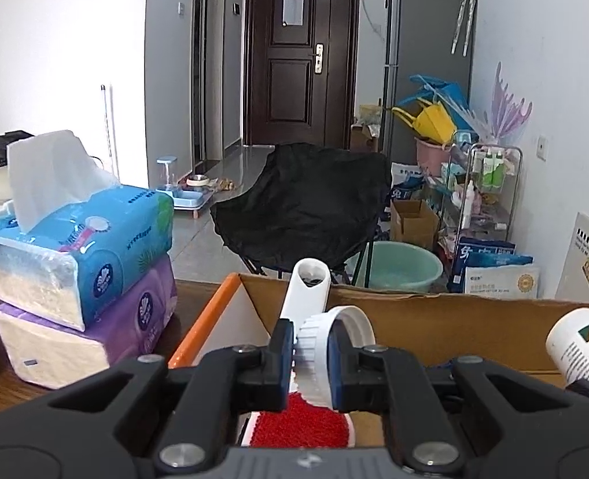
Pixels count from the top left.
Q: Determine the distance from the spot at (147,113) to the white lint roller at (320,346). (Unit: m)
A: 2.61
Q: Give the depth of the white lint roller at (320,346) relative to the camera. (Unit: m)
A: 0.13
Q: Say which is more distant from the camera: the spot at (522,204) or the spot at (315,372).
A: spot at (522,204)
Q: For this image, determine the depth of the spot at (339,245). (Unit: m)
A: 1.36
